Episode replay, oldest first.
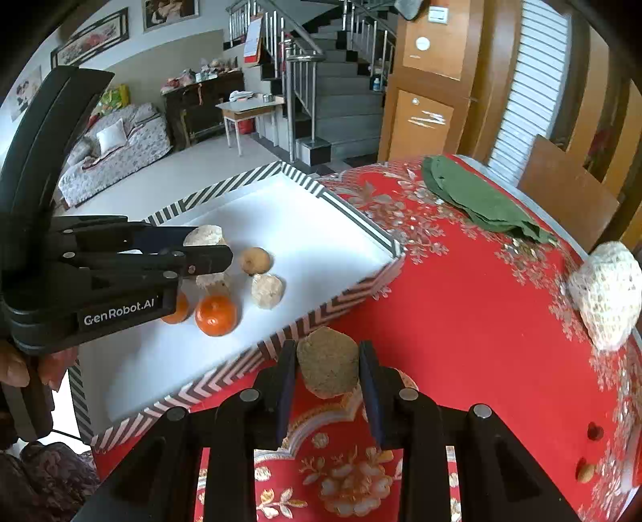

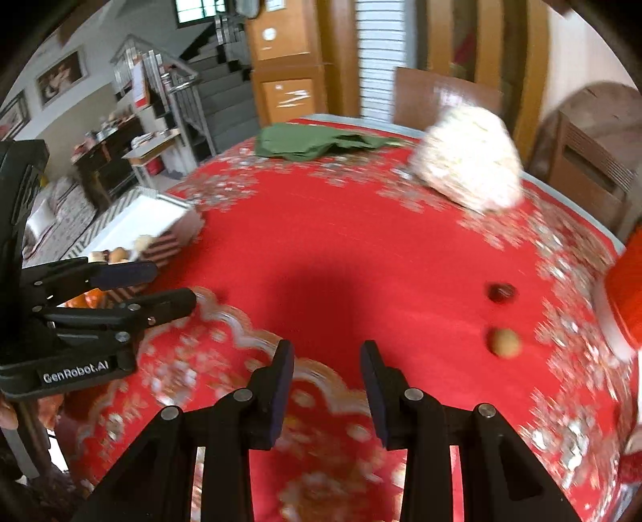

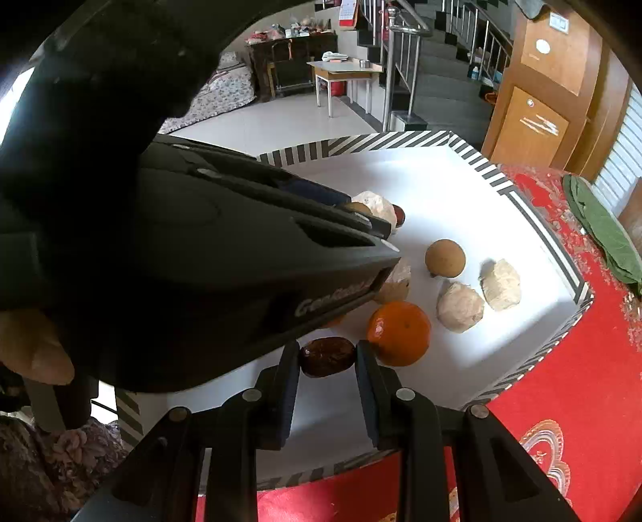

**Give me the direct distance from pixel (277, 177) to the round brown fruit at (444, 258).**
11 centimeters

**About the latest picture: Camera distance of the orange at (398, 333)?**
11 centimeters

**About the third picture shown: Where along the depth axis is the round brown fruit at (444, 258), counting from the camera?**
14 centimeters

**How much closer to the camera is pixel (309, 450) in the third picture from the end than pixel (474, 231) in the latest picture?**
3 centimeters

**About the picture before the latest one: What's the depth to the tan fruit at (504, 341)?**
15 centimeters

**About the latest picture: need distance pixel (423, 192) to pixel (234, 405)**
22 centimeters

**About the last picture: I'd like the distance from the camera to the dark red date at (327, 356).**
11 centimeters

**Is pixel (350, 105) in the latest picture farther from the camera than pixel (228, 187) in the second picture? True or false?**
True

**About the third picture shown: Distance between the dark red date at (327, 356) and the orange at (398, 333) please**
4 centimeters

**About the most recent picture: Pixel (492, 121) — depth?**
73 centimeters

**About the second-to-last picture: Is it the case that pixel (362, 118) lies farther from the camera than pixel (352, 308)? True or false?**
True

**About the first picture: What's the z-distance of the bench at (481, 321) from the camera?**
21 centimeters

